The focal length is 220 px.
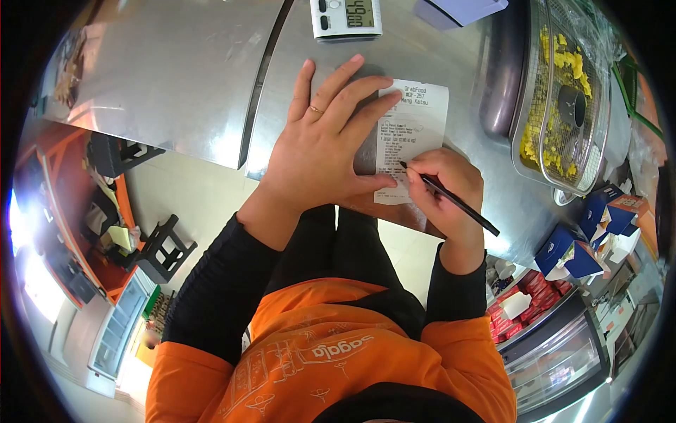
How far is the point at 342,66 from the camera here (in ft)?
0.542

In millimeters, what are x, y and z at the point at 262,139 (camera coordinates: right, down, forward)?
(-93, -88, 228)

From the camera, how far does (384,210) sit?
28.9 cm

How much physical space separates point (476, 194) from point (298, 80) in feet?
0.703

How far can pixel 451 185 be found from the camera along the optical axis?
0.628ft

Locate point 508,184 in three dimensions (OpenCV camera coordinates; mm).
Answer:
(251, -45, 254)

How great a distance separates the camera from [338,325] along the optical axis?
0.955 ft

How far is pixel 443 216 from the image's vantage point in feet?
0.736

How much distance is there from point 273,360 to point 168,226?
5.573ft

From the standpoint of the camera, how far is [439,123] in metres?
0.212

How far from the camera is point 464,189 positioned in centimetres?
18.7

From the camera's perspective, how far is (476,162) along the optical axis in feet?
0.784

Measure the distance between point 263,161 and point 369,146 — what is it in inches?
4.91

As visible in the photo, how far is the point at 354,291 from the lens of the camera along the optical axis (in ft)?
1.485

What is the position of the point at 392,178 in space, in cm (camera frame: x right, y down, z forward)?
(5.8, -4.4, 25.2)

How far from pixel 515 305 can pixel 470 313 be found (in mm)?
1265
